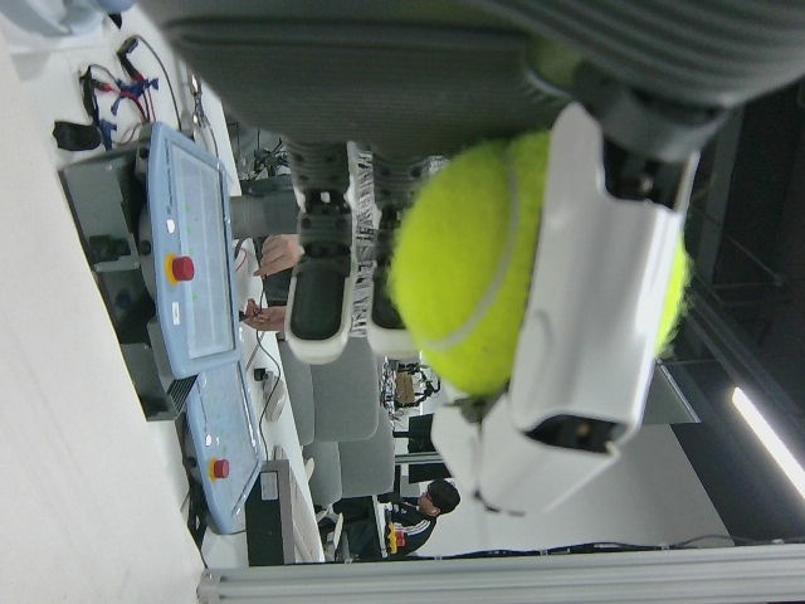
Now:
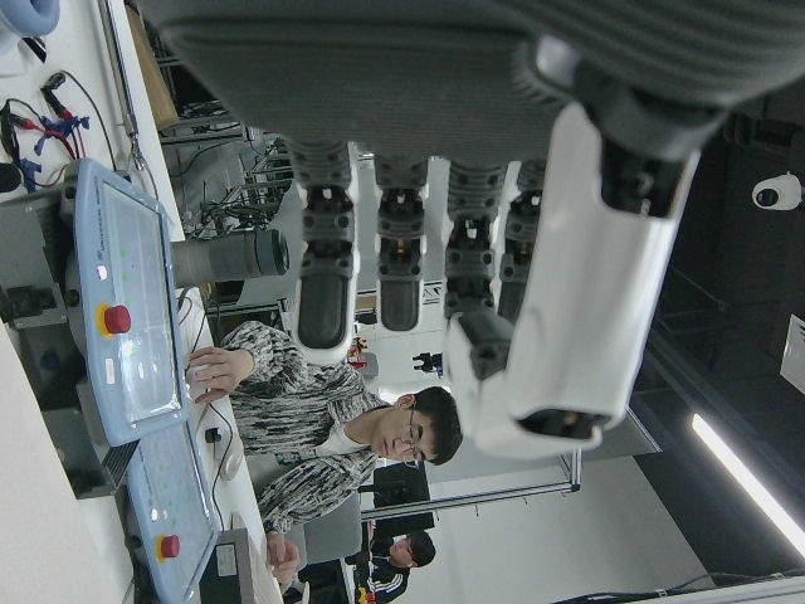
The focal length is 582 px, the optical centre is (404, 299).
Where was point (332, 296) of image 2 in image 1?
moved
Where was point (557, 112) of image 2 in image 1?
on the gripper
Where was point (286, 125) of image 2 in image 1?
on the gripper
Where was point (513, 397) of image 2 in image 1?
on the gripper
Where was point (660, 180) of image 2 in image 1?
on the gripper
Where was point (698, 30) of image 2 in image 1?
on the gripper
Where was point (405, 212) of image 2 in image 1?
moved
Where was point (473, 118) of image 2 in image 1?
on the gripper
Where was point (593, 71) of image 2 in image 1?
on the gripper
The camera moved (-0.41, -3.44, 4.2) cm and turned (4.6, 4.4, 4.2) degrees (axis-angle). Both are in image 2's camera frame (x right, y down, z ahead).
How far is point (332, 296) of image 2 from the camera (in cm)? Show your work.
Match in image 1: it moved, so can't triangulate
Estimated depth ~ 18.7 cm
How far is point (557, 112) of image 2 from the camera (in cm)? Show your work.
Match in image 1: it moves with the camera, so can't triangulate
Estimated depth ~ 8.6 cm
